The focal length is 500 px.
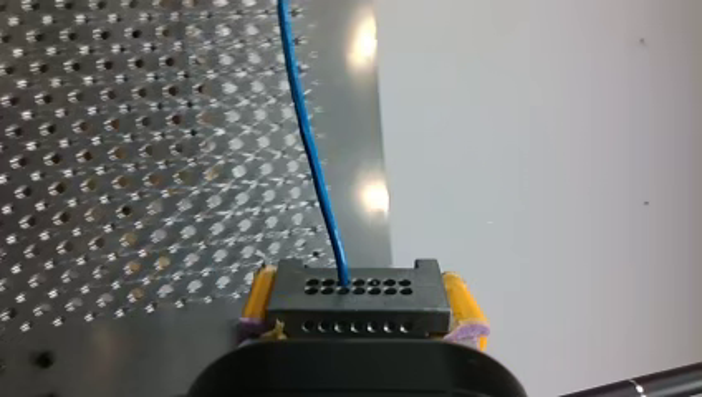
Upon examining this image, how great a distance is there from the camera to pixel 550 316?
116.5 centimetres

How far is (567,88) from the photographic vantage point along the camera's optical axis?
45.22 inches

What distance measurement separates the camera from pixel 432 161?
3.460ft

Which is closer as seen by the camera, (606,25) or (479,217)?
(479,217)

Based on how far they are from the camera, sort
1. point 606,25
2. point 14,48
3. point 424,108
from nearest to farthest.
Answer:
point 14,48
point 424,108
point 606,25

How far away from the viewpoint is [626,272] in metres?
1.226

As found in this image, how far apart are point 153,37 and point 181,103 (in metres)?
0.047

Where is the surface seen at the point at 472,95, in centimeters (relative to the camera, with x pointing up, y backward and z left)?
(25.5, -108.2, -25.9)

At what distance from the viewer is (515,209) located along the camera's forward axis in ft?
3.674

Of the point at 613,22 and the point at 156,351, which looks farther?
the point at 613,22

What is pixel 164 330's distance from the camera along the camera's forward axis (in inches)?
14.31

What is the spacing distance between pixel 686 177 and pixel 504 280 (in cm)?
57.2

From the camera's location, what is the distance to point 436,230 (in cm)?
105.6

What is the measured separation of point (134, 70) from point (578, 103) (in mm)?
1066

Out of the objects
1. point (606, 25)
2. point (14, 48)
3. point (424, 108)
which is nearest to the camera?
point (14, 48)

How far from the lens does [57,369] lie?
1.141 ft

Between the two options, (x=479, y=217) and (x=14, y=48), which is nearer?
(x=14, y=48)

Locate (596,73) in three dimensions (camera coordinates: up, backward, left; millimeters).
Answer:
(325, -1169, -569)

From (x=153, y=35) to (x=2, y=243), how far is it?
17.3cm

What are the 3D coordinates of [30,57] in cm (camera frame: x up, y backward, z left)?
(10.2, -32.8, 21.2)

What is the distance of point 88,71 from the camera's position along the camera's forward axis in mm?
338

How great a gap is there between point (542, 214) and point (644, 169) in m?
0.309

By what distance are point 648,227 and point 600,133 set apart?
0.897ft
